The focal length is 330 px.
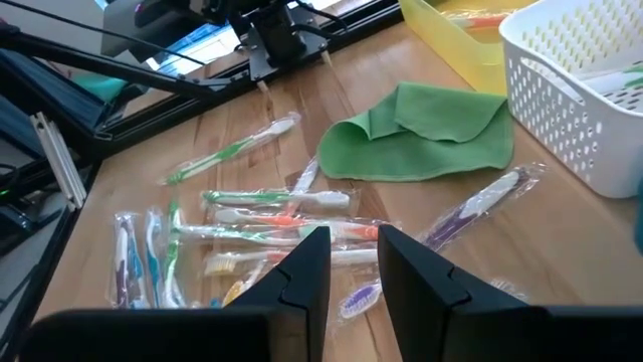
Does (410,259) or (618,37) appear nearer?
(410,259)

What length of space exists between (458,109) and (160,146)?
1.399 feet

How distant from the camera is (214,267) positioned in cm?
29.8

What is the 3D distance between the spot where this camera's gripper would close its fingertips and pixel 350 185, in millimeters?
207

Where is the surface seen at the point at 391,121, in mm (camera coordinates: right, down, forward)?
(66, -62, 341)

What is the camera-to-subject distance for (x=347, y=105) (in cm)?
40.1

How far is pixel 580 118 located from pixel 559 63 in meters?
0.119

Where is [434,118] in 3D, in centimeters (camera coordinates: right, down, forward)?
(10.4, -6.1, 31.8)

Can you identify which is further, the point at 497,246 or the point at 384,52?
the point at 384,52

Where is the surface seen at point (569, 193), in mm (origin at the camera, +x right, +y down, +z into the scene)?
(176, 9, 237)

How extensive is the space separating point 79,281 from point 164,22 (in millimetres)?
603

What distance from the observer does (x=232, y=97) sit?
511 millimetres

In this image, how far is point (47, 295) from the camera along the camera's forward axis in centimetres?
36.8

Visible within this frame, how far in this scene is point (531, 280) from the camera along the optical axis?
210 mm

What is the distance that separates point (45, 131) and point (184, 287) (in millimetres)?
362

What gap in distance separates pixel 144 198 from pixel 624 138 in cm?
47.5

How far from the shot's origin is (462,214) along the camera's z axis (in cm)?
25.0

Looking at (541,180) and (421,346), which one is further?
(541,180)

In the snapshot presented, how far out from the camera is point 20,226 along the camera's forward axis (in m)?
0.506

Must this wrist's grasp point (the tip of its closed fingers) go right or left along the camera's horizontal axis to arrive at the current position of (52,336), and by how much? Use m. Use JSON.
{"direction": "left", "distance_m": 0.041}

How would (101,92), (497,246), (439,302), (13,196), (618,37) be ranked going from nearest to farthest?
(439,302) < (497,246) < (618,37) < (13,196) < (101,92)

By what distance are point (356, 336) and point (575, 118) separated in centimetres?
20.4

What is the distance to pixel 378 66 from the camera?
1.412ft

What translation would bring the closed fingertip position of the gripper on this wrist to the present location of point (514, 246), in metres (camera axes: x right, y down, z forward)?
(0.120, 0.028, 0.118)

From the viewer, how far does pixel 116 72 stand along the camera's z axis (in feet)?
1.495

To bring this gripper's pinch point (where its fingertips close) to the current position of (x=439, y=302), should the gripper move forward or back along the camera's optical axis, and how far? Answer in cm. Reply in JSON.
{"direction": "back", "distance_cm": 4.8}

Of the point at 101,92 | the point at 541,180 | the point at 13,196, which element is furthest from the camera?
the point at 101,92
